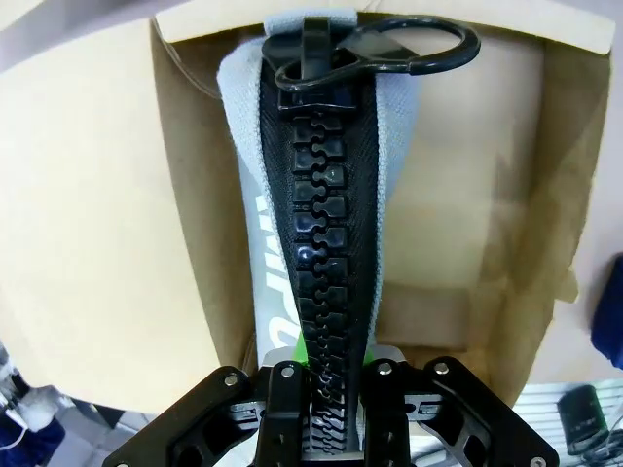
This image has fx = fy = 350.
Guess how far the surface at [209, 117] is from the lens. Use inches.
7 in
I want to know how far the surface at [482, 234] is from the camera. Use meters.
0.22 m
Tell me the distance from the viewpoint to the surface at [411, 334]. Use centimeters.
27 cm
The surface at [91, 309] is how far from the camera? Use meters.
0.18 m
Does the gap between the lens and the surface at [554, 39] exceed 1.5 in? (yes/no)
Yes
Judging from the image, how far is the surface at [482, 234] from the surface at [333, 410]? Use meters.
0.17 m
